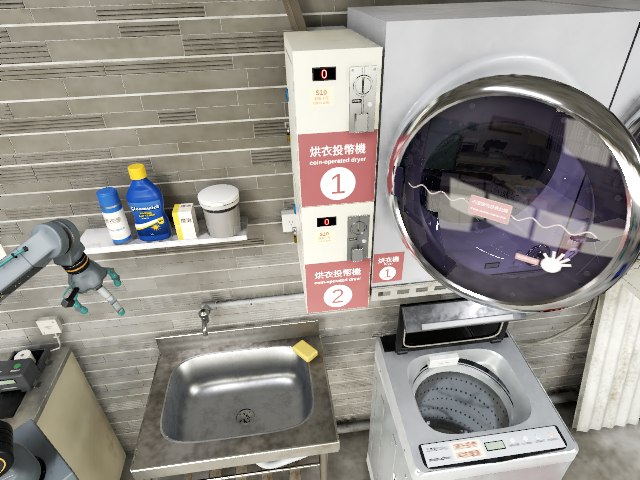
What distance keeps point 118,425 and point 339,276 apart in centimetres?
169.6

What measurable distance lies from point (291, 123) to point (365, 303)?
1.885 feet

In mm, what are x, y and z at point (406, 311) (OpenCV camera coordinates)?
(307, 254, 1450)

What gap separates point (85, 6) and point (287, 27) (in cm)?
56.3

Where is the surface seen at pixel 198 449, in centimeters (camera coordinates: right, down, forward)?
(-43.7, 75.3, 146.7)

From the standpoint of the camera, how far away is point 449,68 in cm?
90.0

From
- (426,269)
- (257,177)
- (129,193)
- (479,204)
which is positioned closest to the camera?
(479,204)

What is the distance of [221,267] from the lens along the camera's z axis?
1674mm

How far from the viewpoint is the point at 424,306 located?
4.789 ft

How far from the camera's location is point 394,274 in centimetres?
120.2

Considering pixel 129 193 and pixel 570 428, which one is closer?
pixel 129 193

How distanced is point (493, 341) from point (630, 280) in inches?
26.64

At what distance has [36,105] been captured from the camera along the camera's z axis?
1256 mm

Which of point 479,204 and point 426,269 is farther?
point 426,269

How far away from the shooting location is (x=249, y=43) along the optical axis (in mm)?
1240

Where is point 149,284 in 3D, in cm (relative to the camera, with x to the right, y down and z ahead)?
(-69.9, 18.3, 167.4)

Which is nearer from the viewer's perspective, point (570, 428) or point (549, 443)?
point (549, 443)

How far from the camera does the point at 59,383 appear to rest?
66.41 inches

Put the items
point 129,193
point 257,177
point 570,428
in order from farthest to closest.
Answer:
point 570,428 > point 257,177 > point 129,193

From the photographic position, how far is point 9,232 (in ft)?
4.818

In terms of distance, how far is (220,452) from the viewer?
1456 millimetres

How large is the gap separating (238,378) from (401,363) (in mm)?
786

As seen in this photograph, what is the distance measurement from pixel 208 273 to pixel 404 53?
1.164 m
